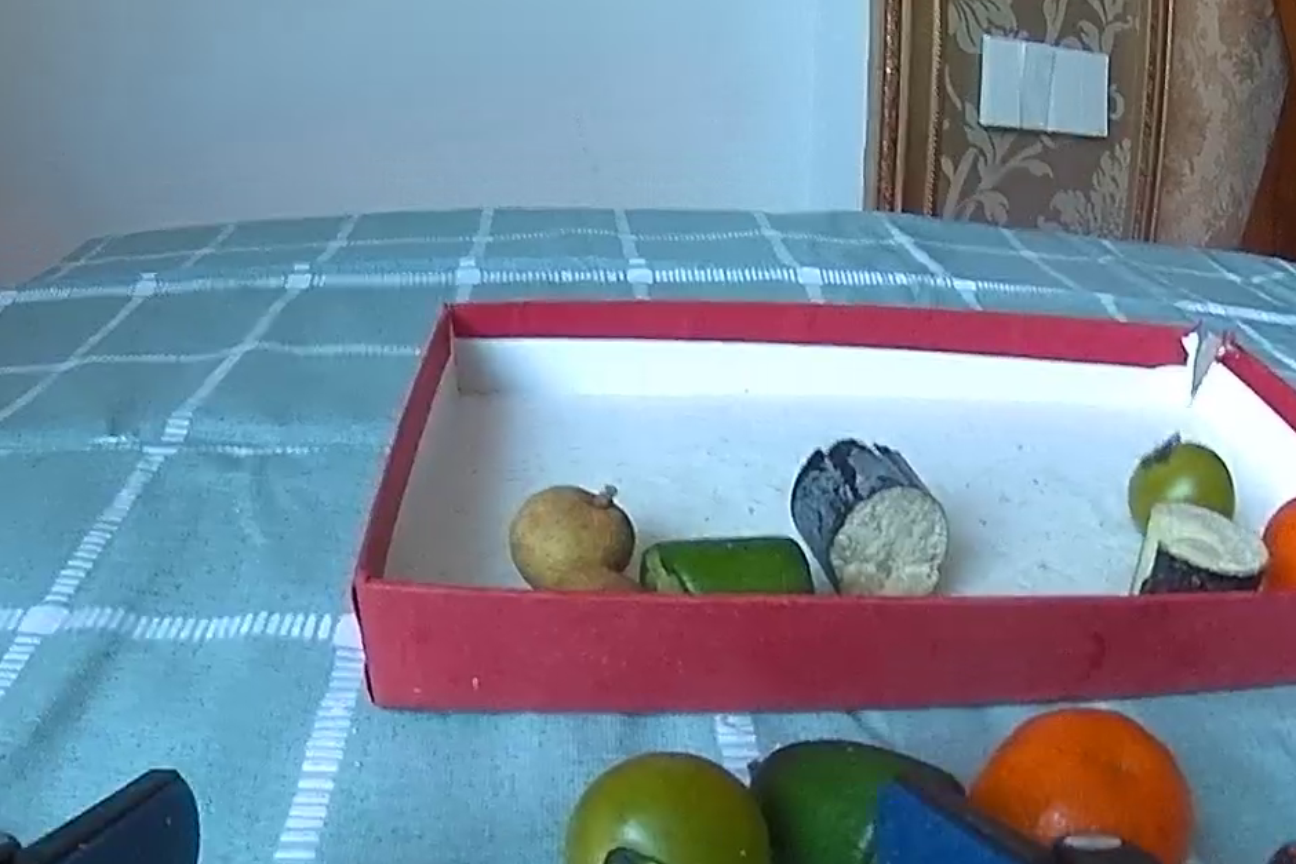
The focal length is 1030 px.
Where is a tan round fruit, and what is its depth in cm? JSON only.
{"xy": [572, 536], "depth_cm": 24.8}
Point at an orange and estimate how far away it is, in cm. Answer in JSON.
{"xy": [1087, 802], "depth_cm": 15.2}
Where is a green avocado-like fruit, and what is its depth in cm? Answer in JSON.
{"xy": [825, 823], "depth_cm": 16.9}
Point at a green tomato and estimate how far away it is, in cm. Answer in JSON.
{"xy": [1183, 481], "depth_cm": 26.0}
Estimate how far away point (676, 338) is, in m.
0.373
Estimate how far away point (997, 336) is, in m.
0.370
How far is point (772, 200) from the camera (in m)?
0.932
